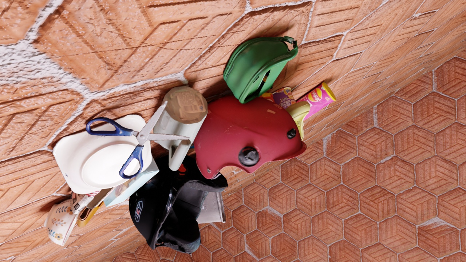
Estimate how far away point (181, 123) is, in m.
0.56
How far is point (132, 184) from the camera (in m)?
0.74
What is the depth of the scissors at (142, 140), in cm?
54.1
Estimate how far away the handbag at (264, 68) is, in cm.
62.1
